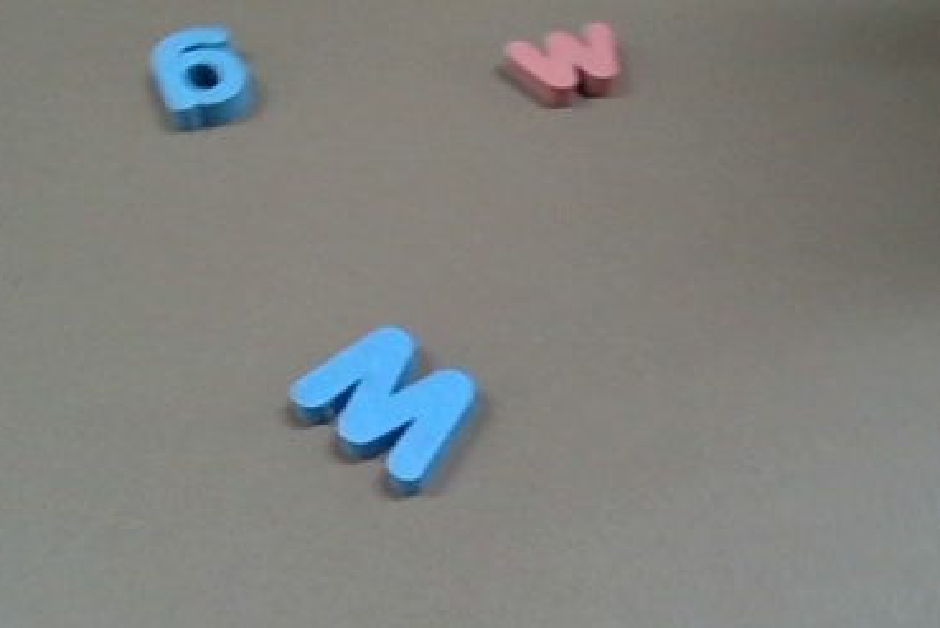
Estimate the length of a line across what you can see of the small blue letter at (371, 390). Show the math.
Real span ≈ 3.5 cm
Opposite edges: (331, 361), (447, 444)
Apparent span = √((447 − 331)² + (444 − 361)²) = 143 px
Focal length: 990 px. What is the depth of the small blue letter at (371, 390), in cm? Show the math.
Depth = focal length × real span ÷ apparent span = 990 × 3.5 ÷ 143 = 24.2 cm
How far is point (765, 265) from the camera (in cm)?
27.7
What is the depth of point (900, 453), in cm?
24.8
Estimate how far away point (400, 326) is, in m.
0.25
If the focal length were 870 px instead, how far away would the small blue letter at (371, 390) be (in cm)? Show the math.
Depth = focal length × real span ÷ apparent span = 870 × 3.5 ÷ 143 = 21.3 cm
